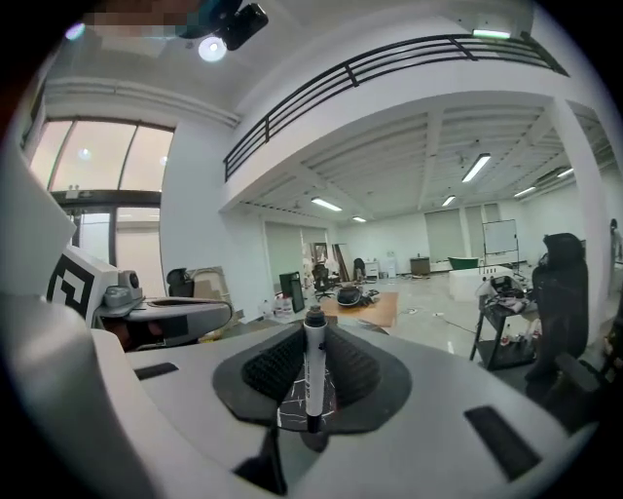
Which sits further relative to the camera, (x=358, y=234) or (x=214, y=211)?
(x=358, y=234)

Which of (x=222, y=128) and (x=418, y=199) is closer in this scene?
(x=222, y=128)

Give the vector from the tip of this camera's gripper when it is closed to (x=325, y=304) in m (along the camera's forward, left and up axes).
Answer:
(1.948, -0.167, -0.736)

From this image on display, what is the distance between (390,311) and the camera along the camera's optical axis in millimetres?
1484

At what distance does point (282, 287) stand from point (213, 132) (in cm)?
459.8

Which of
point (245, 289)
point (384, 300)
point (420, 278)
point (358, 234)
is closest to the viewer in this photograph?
point (384, 300)

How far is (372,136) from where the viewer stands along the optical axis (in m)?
1.68

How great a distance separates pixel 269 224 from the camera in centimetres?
416.5

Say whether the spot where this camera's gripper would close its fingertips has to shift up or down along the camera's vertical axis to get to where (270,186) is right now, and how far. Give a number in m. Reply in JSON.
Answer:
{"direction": "up", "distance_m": 1.366}

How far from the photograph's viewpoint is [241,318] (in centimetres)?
304.7

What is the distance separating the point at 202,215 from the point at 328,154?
273.4cm

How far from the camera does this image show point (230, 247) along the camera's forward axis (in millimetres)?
3090

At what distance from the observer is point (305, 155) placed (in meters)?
1.66

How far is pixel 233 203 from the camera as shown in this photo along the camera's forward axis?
8.736ft

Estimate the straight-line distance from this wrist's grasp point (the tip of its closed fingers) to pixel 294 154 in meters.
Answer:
1.95

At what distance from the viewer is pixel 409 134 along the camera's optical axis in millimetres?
1541

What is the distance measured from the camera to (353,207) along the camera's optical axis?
15.722ft

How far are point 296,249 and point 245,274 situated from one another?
213.2 centimetres

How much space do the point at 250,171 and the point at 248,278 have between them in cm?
242.4

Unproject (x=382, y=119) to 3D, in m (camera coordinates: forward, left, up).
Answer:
(1.101, -0.673, 1.306)

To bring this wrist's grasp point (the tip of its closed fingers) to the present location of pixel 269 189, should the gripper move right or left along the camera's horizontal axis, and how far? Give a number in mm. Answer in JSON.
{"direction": "left", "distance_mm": 975}

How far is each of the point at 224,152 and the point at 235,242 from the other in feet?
7.69

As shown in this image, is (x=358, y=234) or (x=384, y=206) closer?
(x=384, y=206)

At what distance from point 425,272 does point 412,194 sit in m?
3.30

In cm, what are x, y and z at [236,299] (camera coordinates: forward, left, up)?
(301.7, 178.3, -112.5)

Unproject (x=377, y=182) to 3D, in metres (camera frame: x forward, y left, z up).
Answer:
(3.163, -1.488, 1.604)

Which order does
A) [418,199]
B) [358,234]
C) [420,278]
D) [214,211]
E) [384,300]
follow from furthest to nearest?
[358,234], [420,278], [418,199], [214,211], [384,300]
